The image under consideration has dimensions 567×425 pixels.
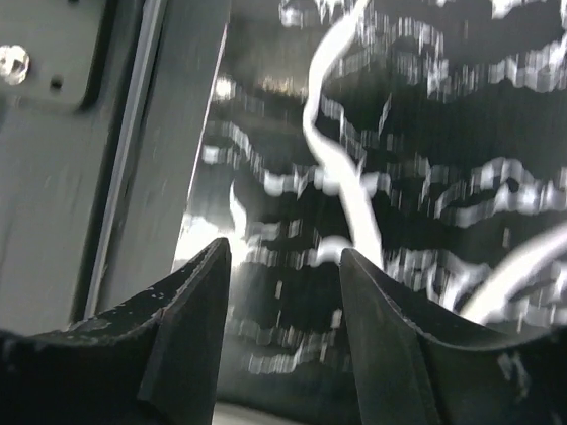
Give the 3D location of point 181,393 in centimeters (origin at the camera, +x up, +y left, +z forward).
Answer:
(-3.8, 2.2, 8.4)

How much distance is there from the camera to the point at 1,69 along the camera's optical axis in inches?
7.23

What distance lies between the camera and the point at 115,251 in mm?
197

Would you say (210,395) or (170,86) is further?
(170,86)

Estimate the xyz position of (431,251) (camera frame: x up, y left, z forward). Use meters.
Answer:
(-0.018, -0.068, 0.182)

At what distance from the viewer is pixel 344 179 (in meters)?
0.18

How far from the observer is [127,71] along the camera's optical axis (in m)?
0.19

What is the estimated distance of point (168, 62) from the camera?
18.8cm

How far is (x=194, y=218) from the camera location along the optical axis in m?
0.19

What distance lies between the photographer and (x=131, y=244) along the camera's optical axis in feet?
0.64

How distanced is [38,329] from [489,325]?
216 millimetres

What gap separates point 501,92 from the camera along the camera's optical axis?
176 mm

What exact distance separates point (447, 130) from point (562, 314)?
99 millimetres

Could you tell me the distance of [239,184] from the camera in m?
0.19

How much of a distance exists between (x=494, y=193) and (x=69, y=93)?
20.2 centimetres

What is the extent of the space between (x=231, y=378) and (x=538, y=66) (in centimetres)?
20.3

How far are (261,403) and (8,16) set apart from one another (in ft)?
0.71

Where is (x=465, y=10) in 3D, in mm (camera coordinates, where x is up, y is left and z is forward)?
(91, -82, 176)

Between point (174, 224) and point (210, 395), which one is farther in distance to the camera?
point (174, 224)

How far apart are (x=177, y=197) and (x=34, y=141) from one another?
0.244ft
